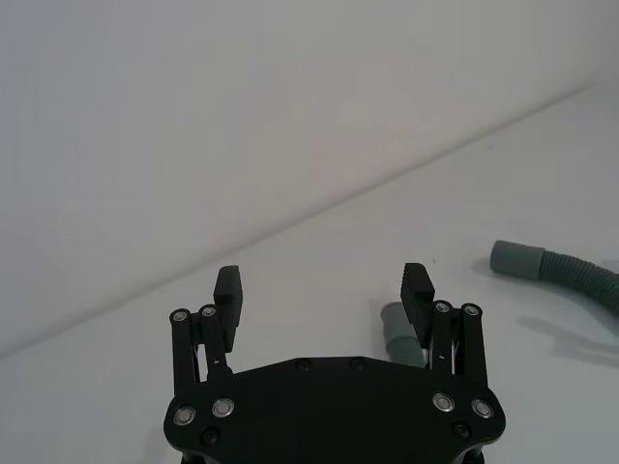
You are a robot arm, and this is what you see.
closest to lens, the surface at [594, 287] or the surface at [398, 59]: the surface at [594, 287]
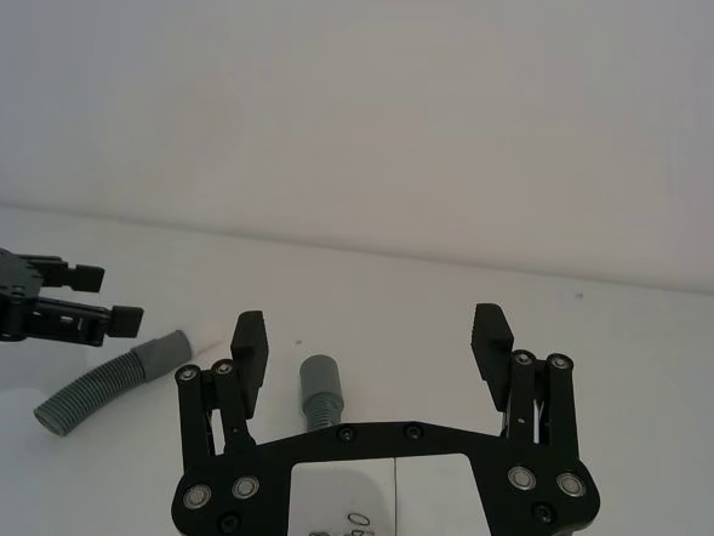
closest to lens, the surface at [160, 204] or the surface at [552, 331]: the surface at [552, 331]
